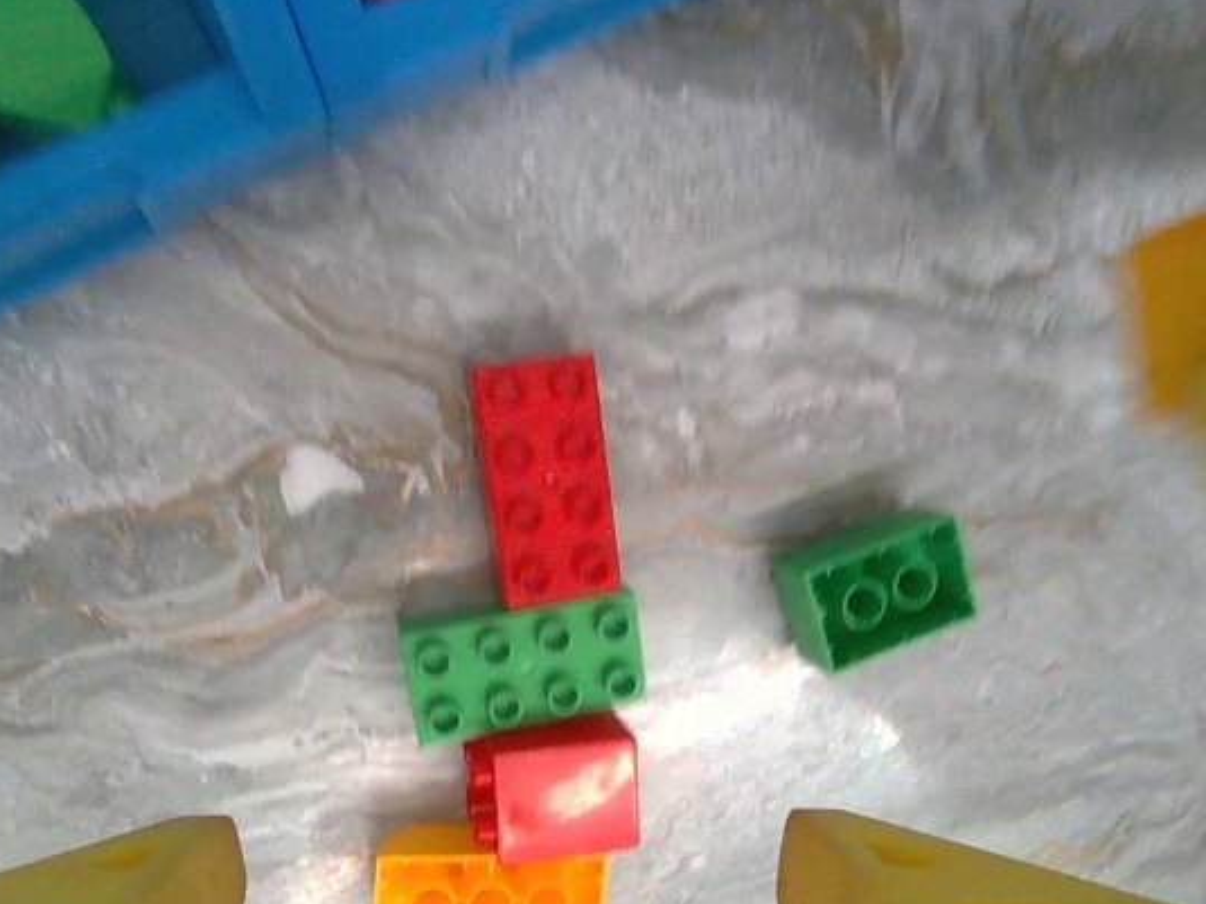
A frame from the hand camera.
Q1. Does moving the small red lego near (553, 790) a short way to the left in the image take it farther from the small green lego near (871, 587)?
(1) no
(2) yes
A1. (2) yes

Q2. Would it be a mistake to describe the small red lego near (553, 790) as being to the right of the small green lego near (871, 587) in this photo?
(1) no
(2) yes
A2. (2) yes

